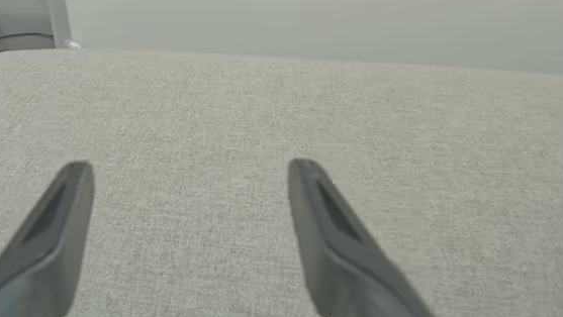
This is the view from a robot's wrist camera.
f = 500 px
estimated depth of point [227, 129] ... 316 millimetres.
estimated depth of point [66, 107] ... 328 millimetres.
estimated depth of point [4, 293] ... 64 millimetres.
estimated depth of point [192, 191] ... 266 millimetres.
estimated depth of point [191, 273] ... 224 millimetres.
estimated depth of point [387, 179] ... 289 millimetres.
